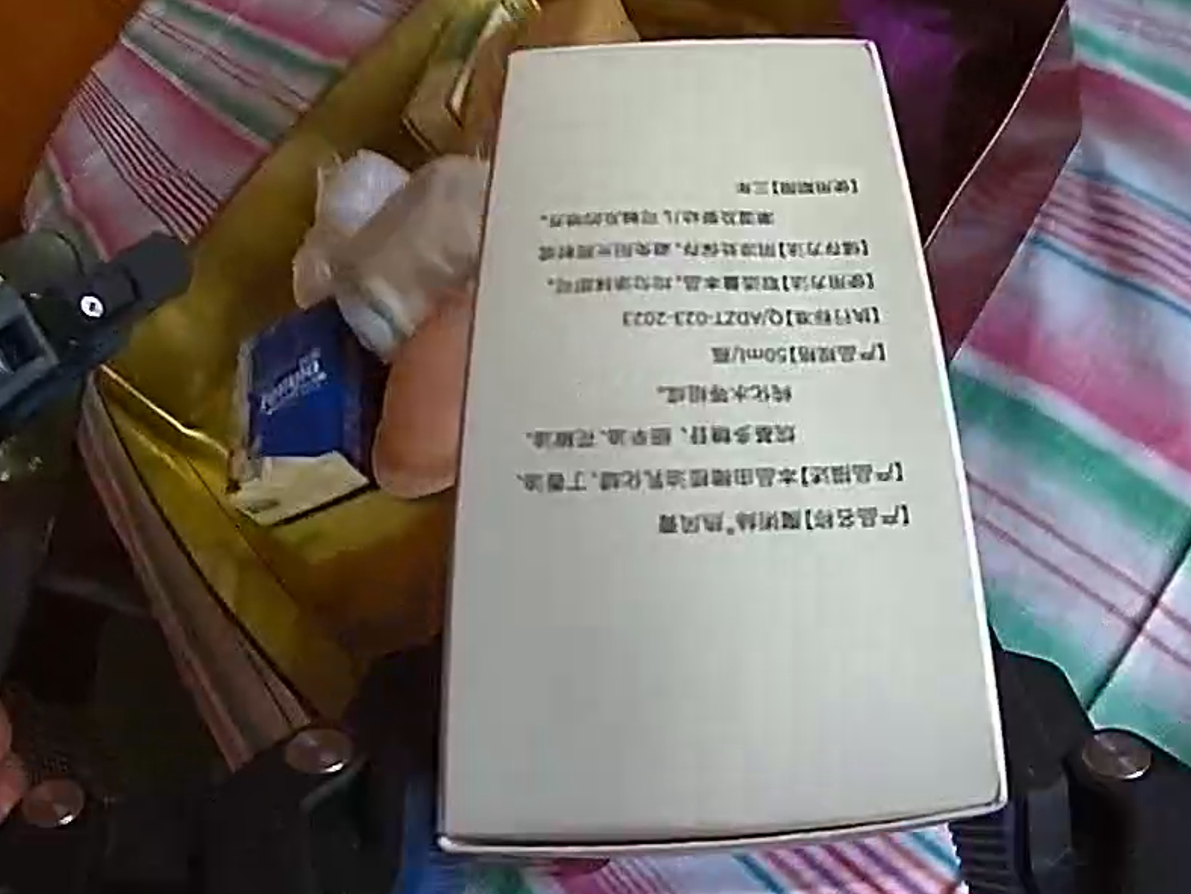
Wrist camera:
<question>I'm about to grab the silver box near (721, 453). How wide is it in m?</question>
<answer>0.051 meters</answer>
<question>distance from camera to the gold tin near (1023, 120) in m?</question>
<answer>0.229 meters</answer>
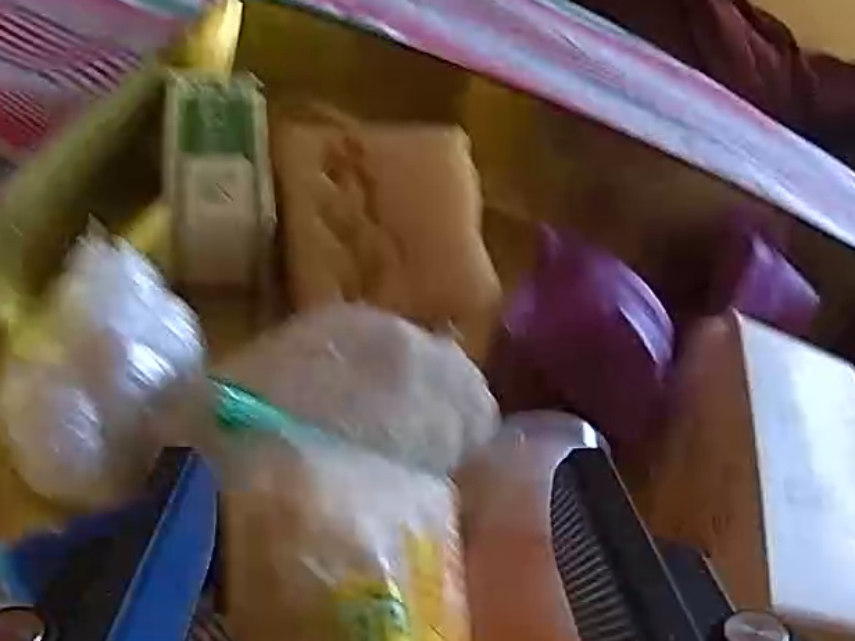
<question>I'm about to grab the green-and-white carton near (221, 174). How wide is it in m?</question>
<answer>0.031 meters</answer>
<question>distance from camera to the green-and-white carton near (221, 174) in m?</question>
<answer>0.247 meters</answer>
